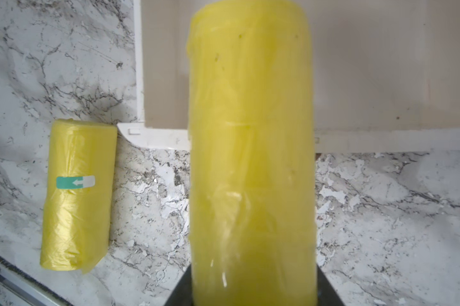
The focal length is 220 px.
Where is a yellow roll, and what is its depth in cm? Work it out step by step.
Location: (82, 141)
Endpoints: (72, 269), (84, 121)
Apparent size = sqrt((84 - 72)**2 + (269 - 121)**2) = 148 px
Physical size ~ 12.7 cm
Depth = focal length * physical size / apparent size = 220 * 12.7 / 148 = 18.9 cm
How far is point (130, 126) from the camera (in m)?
0.15
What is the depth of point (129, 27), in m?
0.22
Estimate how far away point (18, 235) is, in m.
0.25
